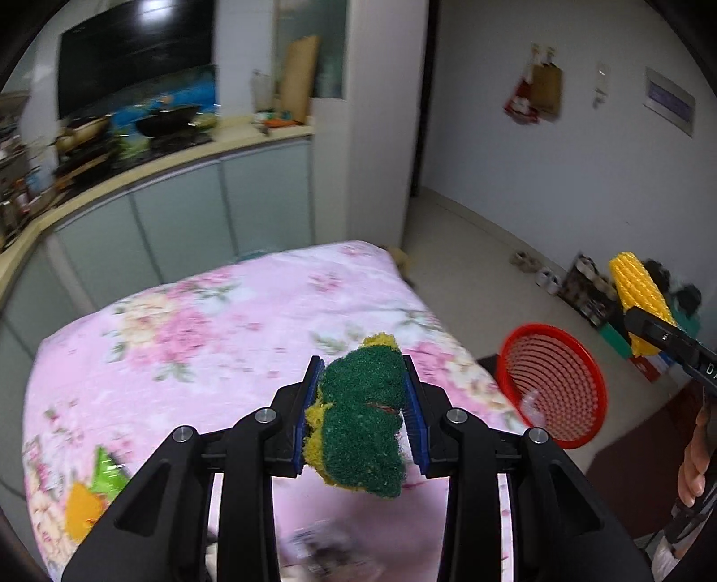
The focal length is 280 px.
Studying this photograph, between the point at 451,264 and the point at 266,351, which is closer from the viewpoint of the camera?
the point at 266,351

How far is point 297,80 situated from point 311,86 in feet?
0.284

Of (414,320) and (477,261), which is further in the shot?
(477,261)

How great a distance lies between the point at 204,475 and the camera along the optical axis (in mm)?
56

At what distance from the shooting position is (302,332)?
0.318 metres

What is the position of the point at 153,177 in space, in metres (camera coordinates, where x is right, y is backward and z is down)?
(-0.718, -0.707, -0.425)

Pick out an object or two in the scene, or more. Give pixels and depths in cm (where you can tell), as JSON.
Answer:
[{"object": "basket", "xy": [555, 385], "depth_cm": 37.9}, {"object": "net sleeve", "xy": [641, 295]}, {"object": "pink floral table", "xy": [201, 323], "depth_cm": 31.1}]

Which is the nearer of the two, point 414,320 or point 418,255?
point 414,320

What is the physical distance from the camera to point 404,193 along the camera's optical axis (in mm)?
1110

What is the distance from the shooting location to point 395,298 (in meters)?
0.373

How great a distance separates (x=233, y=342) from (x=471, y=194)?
220.5cm

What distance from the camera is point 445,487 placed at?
196 millimetres

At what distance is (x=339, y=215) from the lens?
105.8 cm

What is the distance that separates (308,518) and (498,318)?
1375 millimetres

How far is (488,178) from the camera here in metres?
1.803

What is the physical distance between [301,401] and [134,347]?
0.331 meters

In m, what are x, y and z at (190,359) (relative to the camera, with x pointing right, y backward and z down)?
(-0.194, -0.275, 0.072)

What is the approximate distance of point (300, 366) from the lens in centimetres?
28.6
